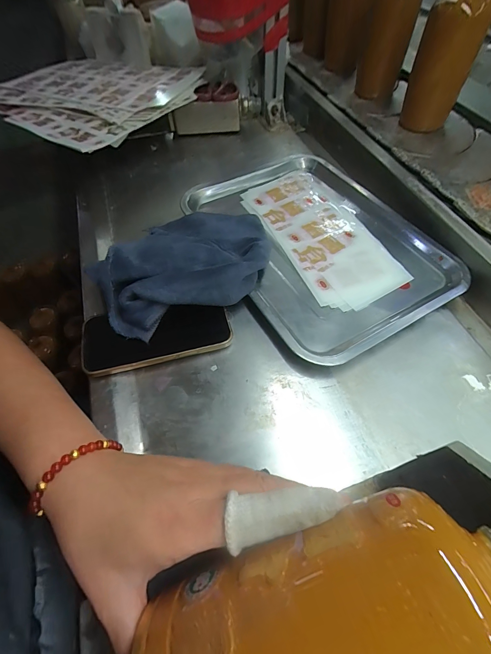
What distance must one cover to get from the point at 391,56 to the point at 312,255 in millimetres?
518

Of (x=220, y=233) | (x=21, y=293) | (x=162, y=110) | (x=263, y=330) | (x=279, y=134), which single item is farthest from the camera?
(x=21, y=293)

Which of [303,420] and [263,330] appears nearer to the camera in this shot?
[303,420]

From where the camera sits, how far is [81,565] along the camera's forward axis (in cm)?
16.9

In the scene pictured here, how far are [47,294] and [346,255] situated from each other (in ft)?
3.648

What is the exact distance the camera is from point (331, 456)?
0.286 meters

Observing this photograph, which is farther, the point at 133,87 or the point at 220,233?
the point at 133,87

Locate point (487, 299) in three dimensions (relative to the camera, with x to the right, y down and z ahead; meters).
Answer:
(0.296, -0.033, 0.384)

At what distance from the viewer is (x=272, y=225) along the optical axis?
466 mm

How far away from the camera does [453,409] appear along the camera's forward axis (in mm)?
315

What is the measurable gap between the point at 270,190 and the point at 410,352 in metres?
0.336

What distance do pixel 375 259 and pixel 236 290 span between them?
0.209 meters

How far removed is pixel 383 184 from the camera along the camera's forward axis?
1.613 feet

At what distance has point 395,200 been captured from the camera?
47.2cm

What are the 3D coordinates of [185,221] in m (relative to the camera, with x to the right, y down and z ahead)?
(-0.084, -0.147, 0.437)

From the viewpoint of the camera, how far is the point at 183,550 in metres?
0.159

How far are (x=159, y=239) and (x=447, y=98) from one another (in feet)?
1.815

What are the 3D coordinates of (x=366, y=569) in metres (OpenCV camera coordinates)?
(0.050, 0.100, 0.129)

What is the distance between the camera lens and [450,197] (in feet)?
1.474

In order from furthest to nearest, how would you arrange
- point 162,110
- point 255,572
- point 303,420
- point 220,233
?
point 162,110 > point 220,233 > point 303,420 > point 255,572

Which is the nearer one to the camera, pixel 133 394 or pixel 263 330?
pixel 133 394

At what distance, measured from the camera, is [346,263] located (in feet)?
1.382

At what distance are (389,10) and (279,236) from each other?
51.3cm
